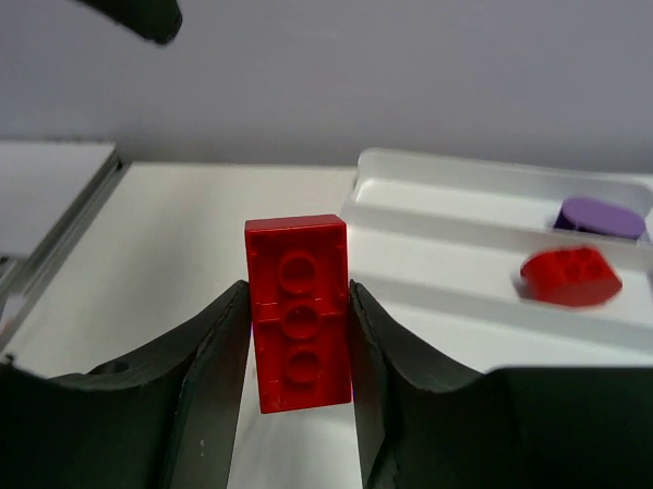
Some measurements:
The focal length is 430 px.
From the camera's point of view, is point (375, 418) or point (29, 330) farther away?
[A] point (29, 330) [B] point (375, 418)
A
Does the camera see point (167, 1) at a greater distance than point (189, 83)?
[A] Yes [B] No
B
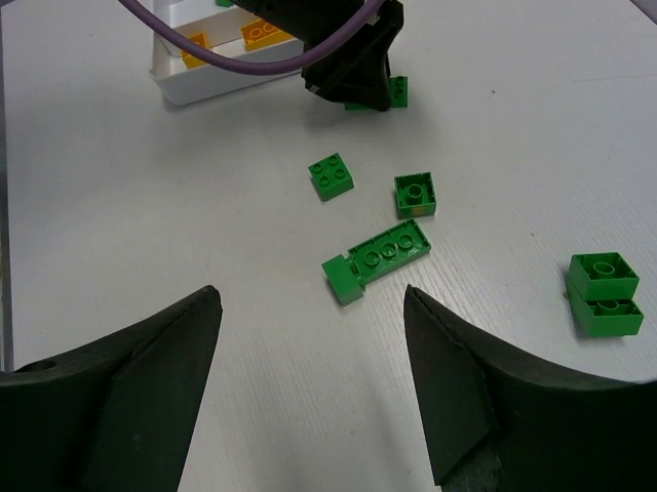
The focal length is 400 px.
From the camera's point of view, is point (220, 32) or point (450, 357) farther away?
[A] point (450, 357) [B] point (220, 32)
B
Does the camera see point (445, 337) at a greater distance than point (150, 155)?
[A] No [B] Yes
A
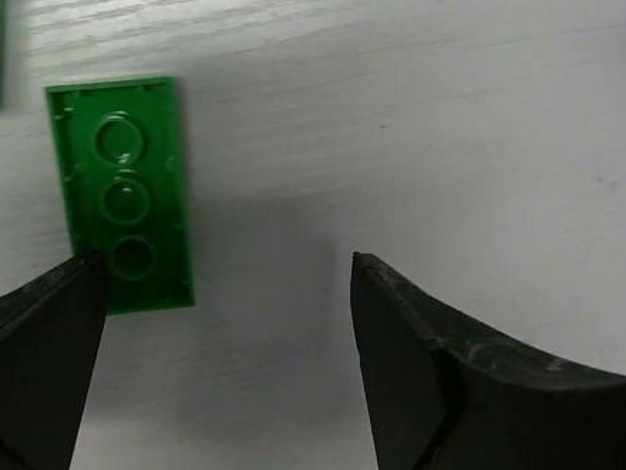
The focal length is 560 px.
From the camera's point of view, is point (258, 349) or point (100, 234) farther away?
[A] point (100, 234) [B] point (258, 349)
B
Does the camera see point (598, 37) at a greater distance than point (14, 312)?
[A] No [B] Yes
B
